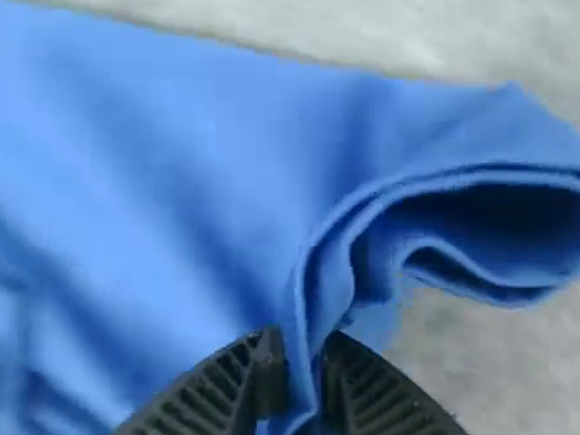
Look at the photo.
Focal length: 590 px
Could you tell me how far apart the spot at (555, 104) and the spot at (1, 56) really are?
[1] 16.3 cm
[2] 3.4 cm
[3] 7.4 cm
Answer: 1
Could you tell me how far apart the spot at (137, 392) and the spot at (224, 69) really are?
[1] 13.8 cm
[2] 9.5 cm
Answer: 2
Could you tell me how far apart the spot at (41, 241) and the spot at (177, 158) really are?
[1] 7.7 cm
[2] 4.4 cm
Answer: 2
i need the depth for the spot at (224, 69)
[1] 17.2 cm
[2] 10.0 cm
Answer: 1
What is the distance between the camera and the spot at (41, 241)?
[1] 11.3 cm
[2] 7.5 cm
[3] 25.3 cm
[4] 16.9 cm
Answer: 4
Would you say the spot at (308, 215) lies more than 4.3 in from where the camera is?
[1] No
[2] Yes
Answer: 2
